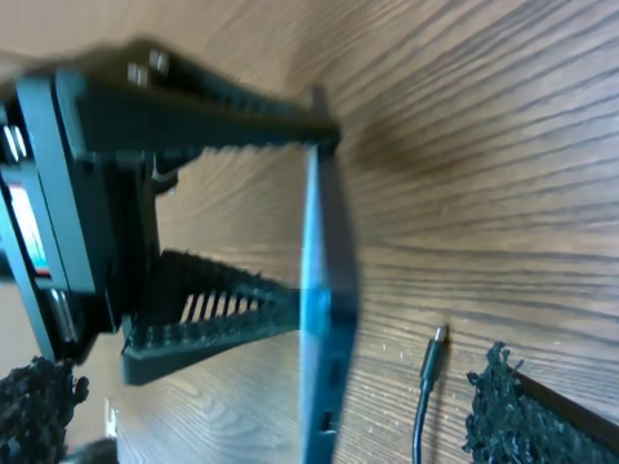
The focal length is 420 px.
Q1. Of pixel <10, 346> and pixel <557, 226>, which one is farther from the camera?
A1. pixel <10, 346>

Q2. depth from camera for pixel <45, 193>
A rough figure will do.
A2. roughly 4 inches

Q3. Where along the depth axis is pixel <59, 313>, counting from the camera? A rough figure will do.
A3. roughly 5 inches

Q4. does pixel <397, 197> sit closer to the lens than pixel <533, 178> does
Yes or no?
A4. no

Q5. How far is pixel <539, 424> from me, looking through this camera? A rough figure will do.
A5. roughly 3 inches

